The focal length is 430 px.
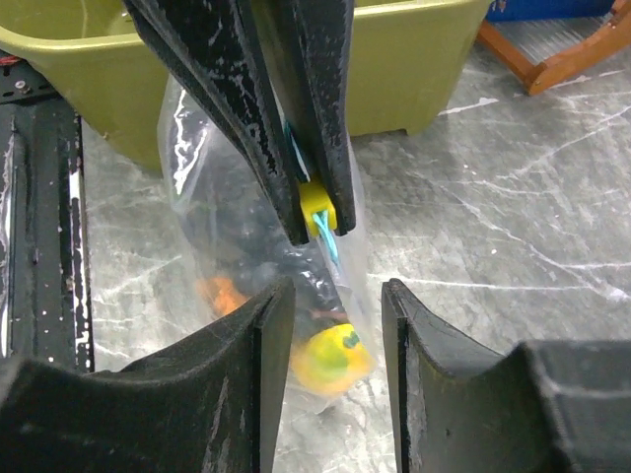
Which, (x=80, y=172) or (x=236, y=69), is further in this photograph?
(x=80, y=172)

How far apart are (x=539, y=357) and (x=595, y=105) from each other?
0.52 metres

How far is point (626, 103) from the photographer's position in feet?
1.44

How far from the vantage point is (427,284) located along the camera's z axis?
0.36 meters

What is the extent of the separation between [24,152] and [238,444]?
0.47m

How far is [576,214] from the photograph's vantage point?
0.39 metres

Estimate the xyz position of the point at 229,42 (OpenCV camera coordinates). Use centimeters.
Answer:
(-1.6, -3.7, 8.3)

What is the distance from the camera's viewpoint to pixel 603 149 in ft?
1.36

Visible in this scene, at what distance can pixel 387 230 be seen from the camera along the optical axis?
1.277 feet

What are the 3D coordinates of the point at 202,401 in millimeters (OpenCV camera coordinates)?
(-16, 24, 64)

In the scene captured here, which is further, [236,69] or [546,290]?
[546,290]

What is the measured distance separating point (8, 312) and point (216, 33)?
0.39 metres

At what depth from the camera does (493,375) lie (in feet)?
0.13

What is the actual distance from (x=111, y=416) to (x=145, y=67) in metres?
0.29

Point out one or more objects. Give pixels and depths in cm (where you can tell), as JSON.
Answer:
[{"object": "teal zip strip", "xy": [326, 236], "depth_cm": 12.3}, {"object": "yellow banana", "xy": [327, 359]}]

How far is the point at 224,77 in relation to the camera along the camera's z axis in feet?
0.28

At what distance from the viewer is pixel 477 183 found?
0.41 metres

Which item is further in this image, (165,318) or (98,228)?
(98,228)
